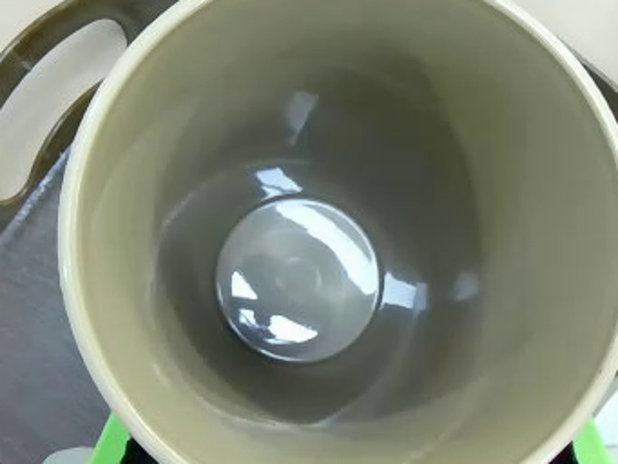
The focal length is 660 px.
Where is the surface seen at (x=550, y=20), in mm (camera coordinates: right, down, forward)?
(110, -96, 277)

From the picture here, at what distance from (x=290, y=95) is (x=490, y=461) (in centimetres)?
8.2

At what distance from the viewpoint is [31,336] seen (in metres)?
0.240

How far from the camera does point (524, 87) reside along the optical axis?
0.342 ft

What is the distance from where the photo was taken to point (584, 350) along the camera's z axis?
0.094 m

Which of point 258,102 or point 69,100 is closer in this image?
point 258,102

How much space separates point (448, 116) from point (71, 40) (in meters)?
0.190

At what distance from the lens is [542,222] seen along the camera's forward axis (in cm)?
11.4

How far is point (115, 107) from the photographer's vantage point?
88 mm

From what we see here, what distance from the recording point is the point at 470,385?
12.2 centimetres

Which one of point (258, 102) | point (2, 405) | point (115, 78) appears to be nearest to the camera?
point (115, 78)

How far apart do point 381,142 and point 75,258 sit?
0.086 meters

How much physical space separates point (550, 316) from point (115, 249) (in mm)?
74

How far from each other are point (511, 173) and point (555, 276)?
0.87 inches

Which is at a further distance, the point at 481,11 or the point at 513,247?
the point at 513,247

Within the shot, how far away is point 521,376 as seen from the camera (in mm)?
108

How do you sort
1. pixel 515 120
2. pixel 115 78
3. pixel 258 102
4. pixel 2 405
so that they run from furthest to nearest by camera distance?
1. pixel 2 405
2. pixel 258 102
3. pixel 515 120
4. pixel 115 78

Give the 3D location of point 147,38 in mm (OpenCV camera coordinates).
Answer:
(-23, -26, 87)

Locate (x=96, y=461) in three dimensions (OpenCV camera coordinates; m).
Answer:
(-0.036, 0.039, 0.104)

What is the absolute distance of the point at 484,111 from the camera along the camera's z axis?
117mm

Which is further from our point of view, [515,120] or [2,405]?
[2,405]

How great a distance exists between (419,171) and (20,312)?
0.172m

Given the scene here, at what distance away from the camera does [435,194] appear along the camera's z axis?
15.0 cm
